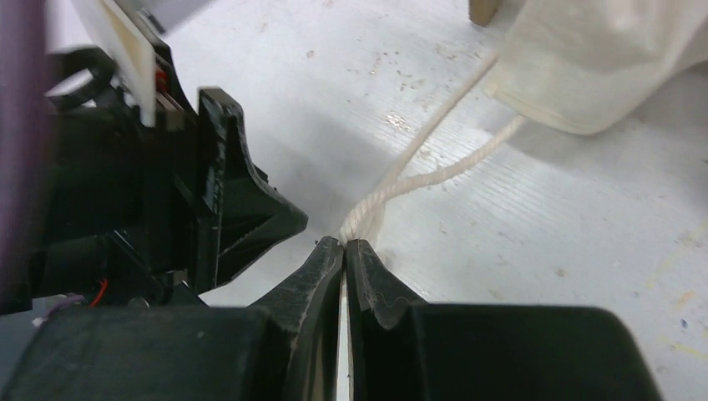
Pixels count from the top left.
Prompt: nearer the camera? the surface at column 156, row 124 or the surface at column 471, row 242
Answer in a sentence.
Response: The surface at column 156, row 124 is in front.

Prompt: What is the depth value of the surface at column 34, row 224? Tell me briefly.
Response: Estimated at 13.6 centimeters.

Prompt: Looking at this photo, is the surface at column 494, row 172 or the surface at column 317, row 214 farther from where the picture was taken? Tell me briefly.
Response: The surface at column 317, row 214.

